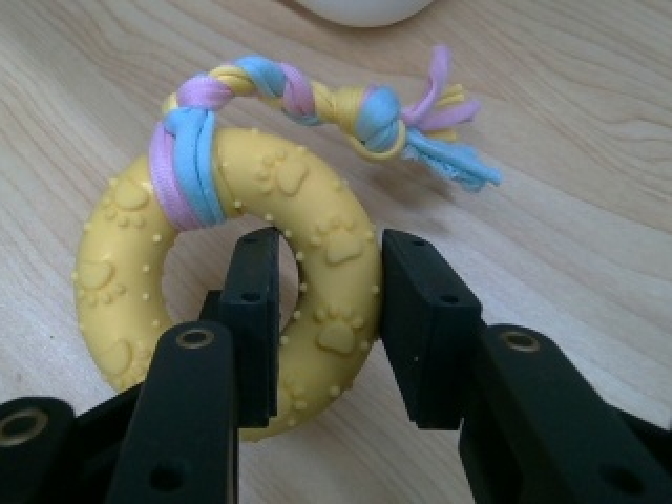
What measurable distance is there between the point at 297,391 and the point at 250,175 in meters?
0.045

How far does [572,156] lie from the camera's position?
161mm

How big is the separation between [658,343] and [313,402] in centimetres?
11.4

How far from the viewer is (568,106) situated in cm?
16.6

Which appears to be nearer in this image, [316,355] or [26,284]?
[316,355]

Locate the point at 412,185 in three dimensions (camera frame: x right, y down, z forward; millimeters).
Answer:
(25, -22, 153)

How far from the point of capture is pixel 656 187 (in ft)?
0.525

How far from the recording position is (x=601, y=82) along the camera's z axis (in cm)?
17.0

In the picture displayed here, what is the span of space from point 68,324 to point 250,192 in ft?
0.267

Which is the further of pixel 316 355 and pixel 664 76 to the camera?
pixel 664 76

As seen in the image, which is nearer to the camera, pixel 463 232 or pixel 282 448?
pixel 282 448

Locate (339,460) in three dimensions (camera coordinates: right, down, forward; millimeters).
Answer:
(1, 58, 128)

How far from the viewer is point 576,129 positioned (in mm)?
164

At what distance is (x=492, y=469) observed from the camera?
70mm

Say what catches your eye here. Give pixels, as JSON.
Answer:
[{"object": "braided pastel rope", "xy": [311, 103]}]

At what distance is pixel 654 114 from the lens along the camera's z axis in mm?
168

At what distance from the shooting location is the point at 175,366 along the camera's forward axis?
63mm
